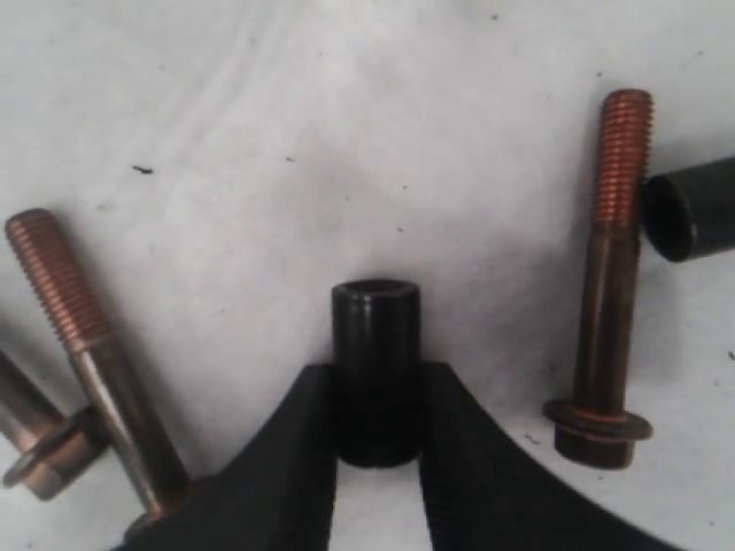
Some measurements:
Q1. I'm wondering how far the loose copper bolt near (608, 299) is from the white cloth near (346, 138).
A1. 2.4 inches

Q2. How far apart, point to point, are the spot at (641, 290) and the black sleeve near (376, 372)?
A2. 2.5 inches

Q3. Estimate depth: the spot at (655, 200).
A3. 4.5 inches

